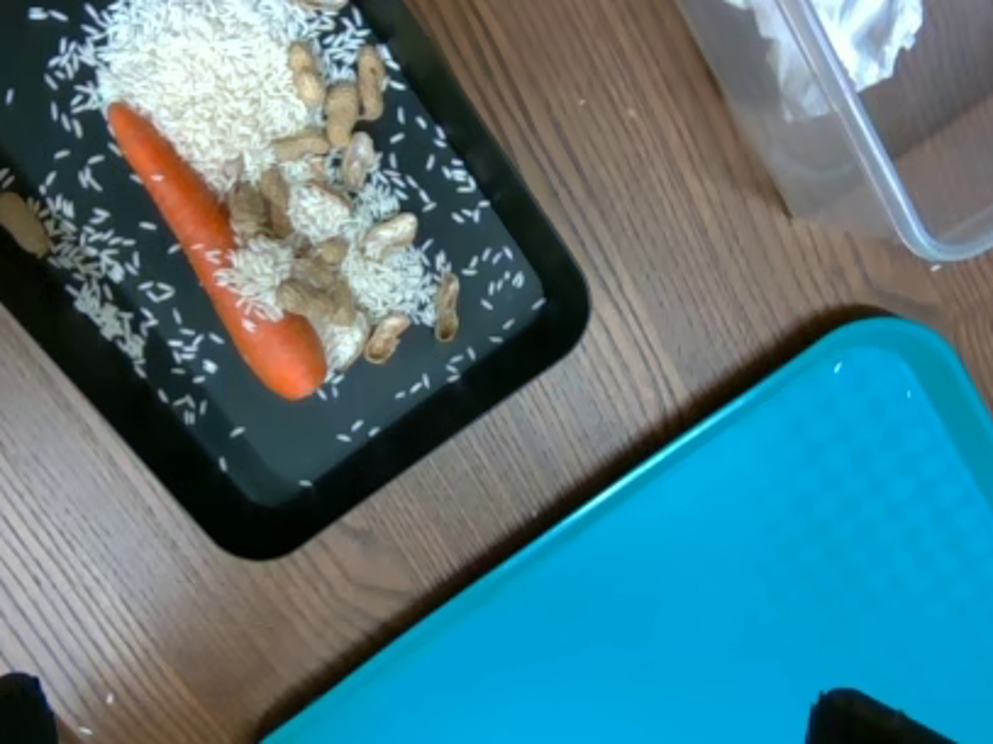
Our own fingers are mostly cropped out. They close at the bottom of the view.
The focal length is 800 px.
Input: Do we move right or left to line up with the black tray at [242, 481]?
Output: left
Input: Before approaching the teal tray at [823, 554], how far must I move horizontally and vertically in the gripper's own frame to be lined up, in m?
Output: right 0.198 meters and down 0.156 meters
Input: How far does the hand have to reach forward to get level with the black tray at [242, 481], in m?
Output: ~0.248 meters
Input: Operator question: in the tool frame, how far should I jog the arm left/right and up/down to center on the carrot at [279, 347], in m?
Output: left 0.062 meters and down 0.037 meters
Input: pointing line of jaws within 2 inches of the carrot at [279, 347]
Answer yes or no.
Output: no
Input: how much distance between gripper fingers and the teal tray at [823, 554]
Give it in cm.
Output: ~36.4 centimeters
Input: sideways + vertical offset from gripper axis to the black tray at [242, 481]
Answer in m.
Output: left 0.087 meters and down 0.106 meters
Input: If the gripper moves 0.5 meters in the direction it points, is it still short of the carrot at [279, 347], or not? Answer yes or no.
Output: no
